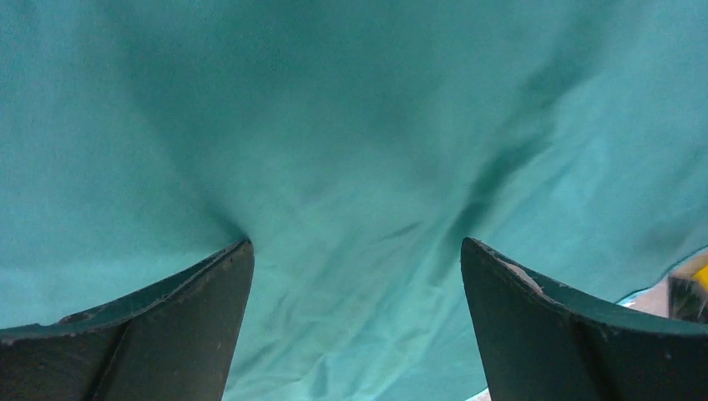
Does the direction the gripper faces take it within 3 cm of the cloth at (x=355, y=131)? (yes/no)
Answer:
No
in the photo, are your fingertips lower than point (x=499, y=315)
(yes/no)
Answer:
No
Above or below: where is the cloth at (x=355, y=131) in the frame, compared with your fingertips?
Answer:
Above
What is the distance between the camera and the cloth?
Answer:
13.1 cm
